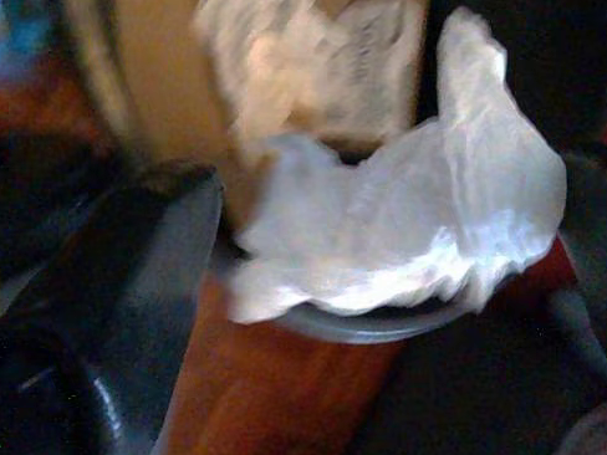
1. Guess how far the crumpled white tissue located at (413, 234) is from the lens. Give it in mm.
Maybe 102 mm.
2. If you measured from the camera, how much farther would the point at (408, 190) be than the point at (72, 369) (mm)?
Approximately 43 mm.
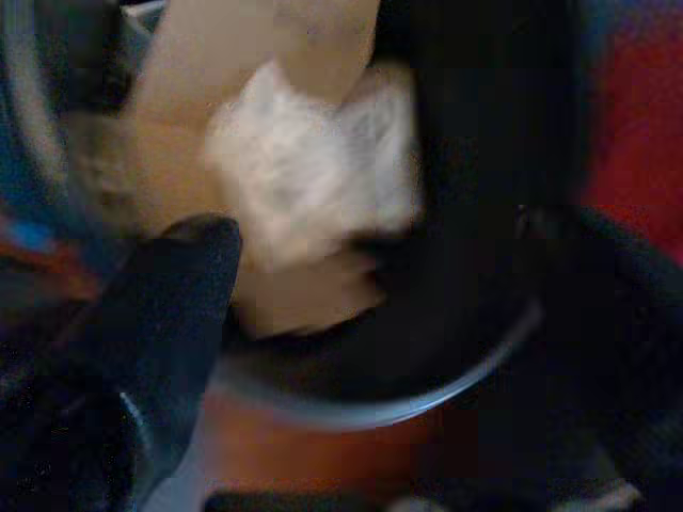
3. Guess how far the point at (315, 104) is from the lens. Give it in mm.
Maybe 346 mm.
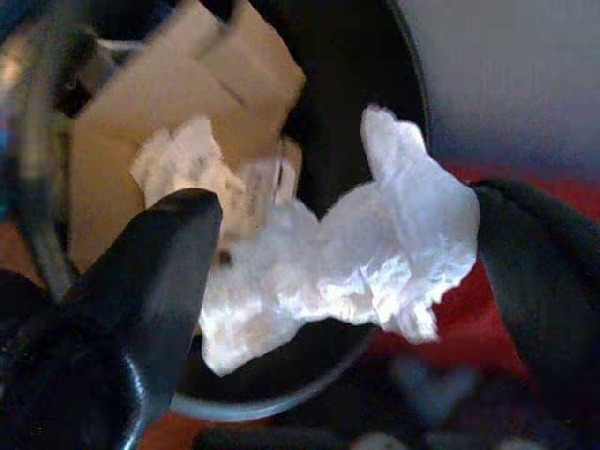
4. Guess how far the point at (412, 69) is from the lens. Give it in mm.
Maybe 319 mm.
